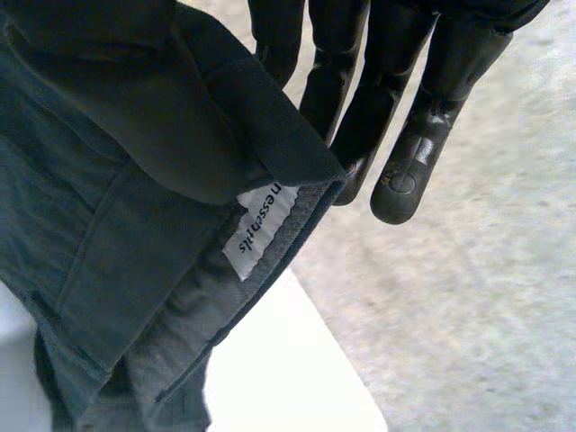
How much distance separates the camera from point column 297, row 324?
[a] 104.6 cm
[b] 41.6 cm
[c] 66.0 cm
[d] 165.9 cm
c
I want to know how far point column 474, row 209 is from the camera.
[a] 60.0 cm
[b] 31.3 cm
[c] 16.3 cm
a
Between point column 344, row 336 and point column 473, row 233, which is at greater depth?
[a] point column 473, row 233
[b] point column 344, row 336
b
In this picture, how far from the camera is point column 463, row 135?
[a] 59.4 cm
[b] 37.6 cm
a
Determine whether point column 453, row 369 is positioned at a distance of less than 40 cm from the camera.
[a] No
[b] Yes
a
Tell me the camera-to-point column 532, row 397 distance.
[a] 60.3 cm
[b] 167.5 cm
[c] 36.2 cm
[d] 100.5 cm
a
